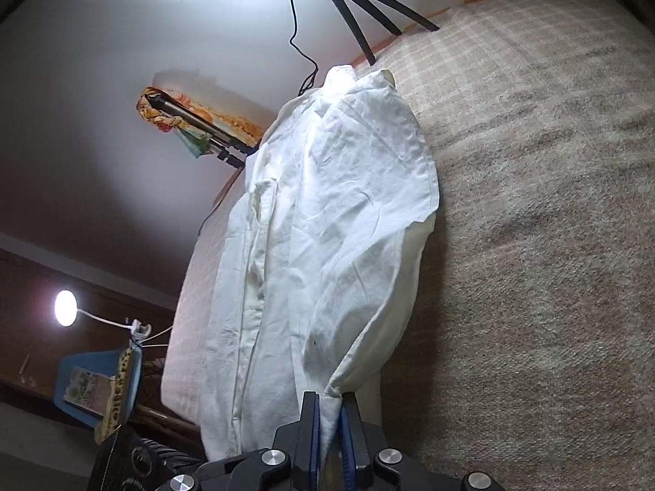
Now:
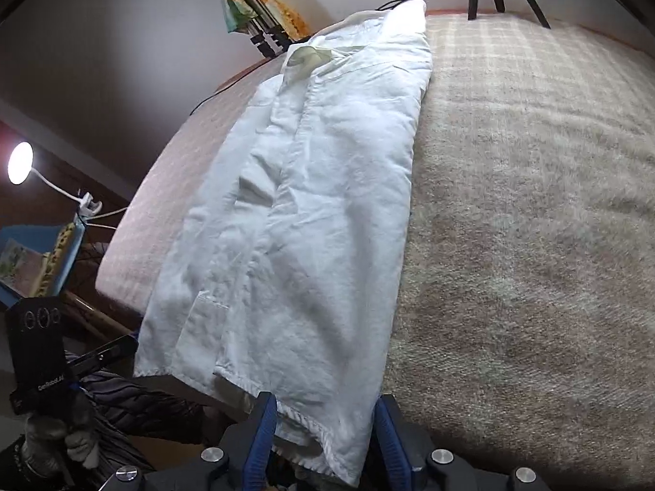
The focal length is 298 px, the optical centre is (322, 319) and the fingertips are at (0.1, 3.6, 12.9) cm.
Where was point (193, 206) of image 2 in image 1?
[208, 339]
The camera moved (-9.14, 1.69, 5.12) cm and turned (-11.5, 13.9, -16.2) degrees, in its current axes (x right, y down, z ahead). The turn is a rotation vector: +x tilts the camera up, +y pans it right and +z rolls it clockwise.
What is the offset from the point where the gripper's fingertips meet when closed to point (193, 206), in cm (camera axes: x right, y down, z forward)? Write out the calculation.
In image 1: (208, 339)
Lens distortion: too large to triangulate
Depth ≈ 26.5 cm
Right of the camera ≈ -13.1 cm
Down from the camera ≈ -11.3 cm
From the fingertips = (right, down, depth) - fingertips = (-13.1, -11.3, 26.5) - (0.1, 3.6, 12.9) = (-13.2, -14.9, 13.6) cm
Between the fingers? no
